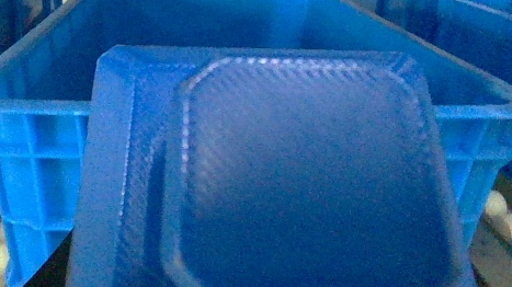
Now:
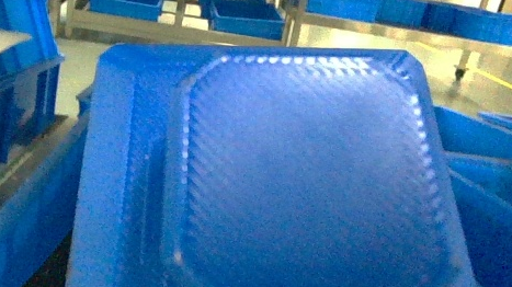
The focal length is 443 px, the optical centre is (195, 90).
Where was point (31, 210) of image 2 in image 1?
[41, 48]
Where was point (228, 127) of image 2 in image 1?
moved
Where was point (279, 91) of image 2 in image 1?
moved
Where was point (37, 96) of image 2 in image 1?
out of view
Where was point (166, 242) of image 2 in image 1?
on the gripper
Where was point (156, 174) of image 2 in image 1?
on the gripper
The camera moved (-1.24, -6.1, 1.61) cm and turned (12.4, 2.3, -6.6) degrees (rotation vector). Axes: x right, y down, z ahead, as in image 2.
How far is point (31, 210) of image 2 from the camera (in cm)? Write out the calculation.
Same point in image 1: (41, 48)
Lens distortion: small
With the camera's turn undone = (41, 48) rotated by (-12.4, -2.3, 6.6) degrees = (21, 125)
Parallax in y = 125 − 210 = -85 px
Pixels from centre = 125 − 90 = 35 px
Depth = (focal length × move down − pixels from centre × move ahead) / parallax = (443 × (-6.1) − 35 × 1.61) / (-85) = (-2702.3 − 56.35) / (-85) = -2758.65 / (-85) = 32.5 cm
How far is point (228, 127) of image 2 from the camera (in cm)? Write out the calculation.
Same point in image 1: it moved, so can't triangulate
Estimated depth ≈ 7.2 cm
